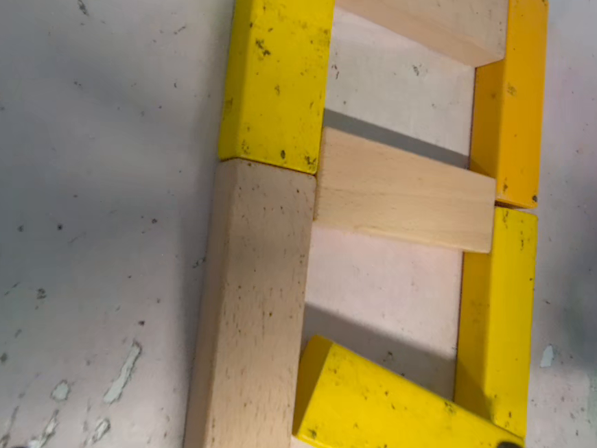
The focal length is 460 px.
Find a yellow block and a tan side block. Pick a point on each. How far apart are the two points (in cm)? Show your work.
Yellow block: at (273, 104), depth ≈ 13.9 cm
Tan side block: at (259, 236), depth ≈ 13.4 cm
Difference in the image plane ≈ 3.7 cm
Depth difference = 13.9 − 13.4 = 0.5 cm
Distance = √(difference in the image plane² + depth difference²) = √(3.7² + 0.5²) = 3.7 cm
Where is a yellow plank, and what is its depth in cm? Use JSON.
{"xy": [493, 361], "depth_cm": 18.6}
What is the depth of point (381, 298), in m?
0.177
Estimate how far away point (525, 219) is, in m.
0.198
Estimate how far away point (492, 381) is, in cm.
18.5
